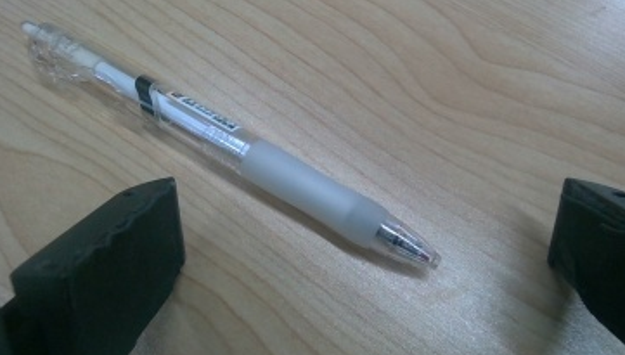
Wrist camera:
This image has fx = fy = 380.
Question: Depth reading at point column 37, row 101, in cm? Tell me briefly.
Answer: That's 12.3 centimetres.

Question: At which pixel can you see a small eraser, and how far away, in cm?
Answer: I can't answer that: there isn't a small eraser in the photo.

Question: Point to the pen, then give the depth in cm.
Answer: column 225, row 139, 10.2 centimetres

